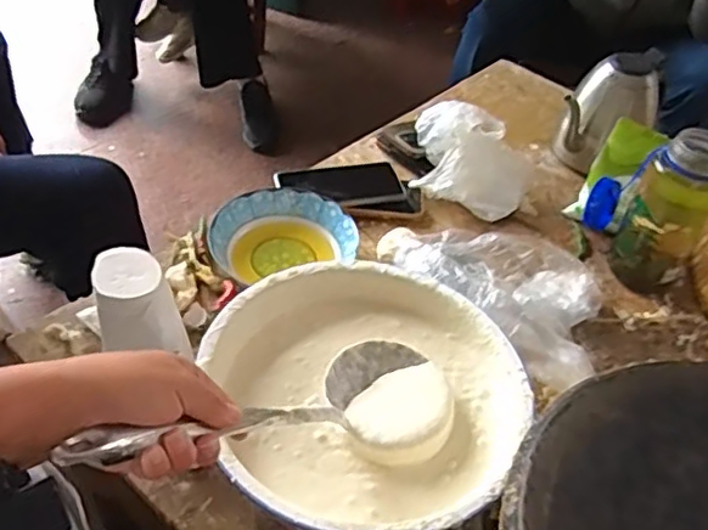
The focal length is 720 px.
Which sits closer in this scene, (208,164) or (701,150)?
(701,150)

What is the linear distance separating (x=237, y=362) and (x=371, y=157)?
44.4 centimetres

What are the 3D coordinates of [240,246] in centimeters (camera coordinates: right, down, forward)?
(-13.7, -2.3, 86.6)

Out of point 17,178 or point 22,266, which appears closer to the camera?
point 17,178

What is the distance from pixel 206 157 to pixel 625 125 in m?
1.084

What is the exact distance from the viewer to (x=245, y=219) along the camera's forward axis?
87.7cm

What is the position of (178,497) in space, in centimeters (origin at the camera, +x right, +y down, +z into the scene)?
(-15.8, 20.9, 64.7)

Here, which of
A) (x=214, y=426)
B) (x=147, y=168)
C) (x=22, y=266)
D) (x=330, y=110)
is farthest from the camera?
(x=330, y=110)

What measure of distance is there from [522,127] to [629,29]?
463 millimetres

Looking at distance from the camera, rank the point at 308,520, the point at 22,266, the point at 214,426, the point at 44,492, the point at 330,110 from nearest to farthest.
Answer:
the point at 44,492, the point at 214,426, the point at 308,520, the point at 22,266, the point at 330,110

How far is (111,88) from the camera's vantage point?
5.932 ft

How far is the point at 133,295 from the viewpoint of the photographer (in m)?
0.651

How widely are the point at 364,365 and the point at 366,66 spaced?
1588 mm

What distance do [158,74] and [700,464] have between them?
5.610ft

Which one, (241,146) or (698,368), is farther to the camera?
(241,146)

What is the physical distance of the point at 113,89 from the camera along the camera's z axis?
5.940 ft

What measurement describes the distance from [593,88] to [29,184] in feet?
2.596

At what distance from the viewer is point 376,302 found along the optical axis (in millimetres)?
734

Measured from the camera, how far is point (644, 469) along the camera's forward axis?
0.536m

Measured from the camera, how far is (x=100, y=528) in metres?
0.969

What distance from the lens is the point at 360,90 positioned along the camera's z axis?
2.037 meters

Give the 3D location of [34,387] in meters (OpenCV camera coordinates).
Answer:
(-0.171, 0.065, 0.386)

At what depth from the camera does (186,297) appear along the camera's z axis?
794mm
